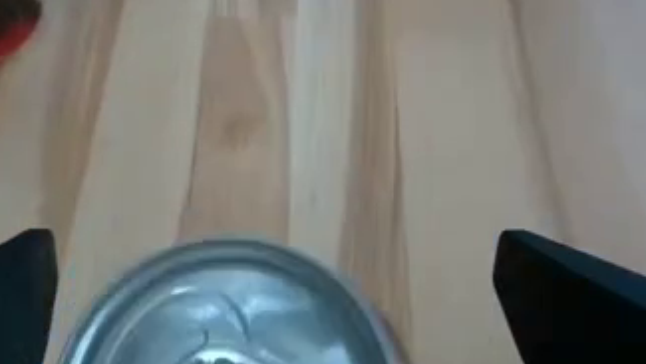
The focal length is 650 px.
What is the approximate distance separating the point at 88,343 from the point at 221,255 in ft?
0.09

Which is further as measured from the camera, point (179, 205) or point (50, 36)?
point (50, 36)

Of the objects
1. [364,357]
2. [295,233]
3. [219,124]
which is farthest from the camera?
[219,124]

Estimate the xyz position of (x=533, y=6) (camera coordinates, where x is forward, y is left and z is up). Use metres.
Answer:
(0.304, -0.093, 0.079)

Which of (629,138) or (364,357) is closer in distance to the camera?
(364,357)

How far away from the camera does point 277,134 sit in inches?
10.73

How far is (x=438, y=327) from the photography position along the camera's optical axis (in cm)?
23.0

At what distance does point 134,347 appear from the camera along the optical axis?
103 mm

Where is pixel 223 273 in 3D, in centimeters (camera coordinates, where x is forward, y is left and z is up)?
(11.1, 1.7, -1.6)

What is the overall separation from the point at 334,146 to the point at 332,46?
0.178ft

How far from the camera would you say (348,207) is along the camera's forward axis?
25.4 cm

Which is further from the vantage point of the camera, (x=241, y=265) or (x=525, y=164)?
(x=525, y=164)

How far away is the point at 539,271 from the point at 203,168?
183mm

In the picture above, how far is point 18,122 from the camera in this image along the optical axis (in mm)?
279

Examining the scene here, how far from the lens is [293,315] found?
10.8 cm

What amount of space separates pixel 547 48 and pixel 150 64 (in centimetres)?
17.6

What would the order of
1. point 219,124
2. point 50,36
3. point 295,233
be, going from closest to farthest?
point 295,233
point 219,124
point 50,36

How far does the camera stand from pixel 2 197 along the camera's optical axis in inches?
10.18

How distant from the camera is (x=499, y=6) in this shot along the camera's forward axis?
30.5 cm

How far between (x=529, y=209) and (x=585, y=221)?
0.063ft

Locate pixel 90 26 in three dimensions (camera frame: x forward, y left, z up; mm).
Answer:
(308, 116, 77)

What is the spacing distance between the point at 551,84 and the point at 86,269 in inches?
7.98

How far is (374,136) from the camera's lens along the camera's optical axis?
0.27 meters
